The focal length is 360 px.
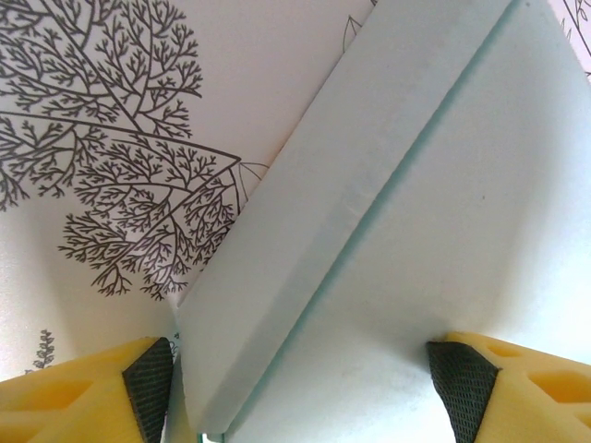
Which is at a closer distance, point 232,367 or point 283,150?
point 232,367

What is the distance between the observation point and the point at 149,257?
9.2 cm

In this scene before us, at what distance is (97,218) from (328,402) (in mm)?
69

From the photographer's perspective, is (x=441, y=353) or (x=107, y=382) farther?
(x=441, y=353)

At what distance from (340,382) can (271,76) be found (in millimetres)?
75

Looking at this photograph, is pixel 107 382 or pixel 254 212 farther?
pixel 254 212

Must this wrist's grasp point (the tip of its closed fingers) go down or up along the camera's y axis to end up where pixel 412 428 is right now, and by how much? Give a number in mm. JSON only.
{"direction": "down", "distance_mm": 24}

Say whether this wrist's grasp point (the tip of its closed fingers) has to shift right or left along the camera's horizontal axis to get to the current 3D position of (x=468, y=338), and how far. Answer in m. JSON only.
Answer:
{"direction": "right", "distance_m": 0.039}

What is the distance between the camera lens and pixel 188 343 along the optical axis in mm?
86

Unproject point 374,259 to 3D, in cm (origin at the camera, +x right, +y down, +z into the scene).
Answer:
(1.6, 0.8, 7.7)

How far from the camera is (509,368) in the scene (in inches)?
2.74

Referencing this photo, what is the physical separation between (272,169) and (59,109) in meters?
0.05

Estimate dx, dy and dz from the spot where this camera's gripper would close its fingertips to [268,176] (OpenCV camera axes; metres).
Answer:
(-0.010, -0.046, 0.001)

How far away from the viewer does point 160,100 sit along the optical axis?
0.265 feet

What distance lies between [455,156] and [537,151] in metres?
0.03

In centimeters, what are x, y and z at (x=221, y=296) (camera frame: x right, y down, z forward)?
(-1.8, 1.8, 8.5)

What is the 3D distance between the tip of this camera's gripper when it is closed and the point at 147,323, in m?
0.04

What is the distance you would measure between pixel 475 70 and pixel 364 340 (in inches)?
2.42

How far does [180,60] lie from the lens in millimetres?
79

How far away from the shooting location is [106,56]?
0.07 meters

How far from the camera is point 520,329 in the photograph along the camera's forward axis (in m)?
0.10

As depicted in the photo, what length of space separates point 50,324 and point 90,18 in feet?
0.23

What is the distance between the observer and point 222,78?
0.08 m

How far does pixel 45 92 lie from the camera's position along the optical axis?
7.2cm

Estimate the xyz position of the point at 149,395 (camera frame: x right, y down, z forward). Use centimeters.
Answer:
(-3.4, 3.9, 8.1)
